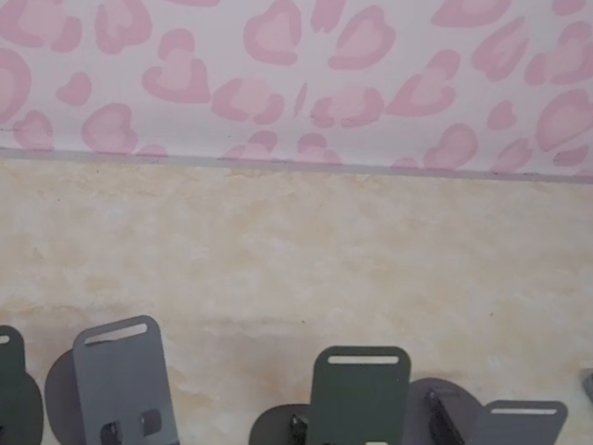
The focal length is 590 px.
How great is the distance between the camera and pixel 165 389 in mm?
372

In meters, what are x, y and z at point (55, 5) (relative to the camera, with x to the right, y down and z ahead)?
(-0.211, -0.179, 0.479)

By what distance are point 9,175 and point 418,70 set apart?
1.366 feet

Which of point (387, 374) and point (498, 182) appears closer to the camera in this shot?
point (387, 374)

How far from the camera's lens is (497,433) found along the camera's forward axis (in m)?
0.40

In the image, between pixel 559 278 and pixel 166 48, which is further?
pixel 559 278

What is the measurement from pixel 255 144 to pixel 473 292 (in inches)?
9.65

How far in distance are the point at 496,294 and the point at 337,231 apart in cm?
14.4

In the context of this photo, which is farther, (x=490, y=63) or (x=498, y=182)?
(x=498, y=182)

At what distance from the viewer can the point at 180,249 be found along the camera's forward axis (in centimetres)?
50.6

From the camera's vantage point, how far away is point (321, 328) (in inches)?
19.49

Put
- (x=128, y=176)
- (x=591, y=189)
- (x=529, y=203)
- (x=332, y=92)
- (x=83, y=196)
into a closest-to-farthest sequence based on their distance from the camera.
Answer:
(x=83, y=196), (x=128, y=176), (x=332, y=92), (x=529, y=203), (x=591, y=189)

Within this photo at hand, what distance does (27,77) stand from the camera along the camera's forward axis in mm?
511

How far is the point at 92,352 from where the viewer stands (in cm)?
34.5

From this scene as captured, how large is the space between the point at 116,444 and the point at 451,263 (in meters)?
0.36

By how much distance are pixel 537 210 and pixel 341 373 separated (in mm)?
420

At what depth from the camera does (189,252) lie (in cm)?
50.7

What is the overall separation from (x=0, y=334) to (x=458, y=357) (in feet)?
1.17

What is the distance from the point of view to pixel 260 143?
2.096 ft

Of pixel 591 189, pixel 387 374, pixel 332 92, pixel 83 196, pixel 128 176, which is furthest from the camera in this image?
pixel 591 189

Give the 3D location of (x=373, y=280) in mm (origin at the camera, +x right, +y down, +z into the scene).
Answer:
(59, 46, 551)

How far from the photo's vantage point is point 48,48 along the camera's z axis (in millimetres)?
501

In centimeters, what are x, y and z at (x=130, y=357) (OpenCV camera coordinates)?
(-10.5, 7.9, 35.9)
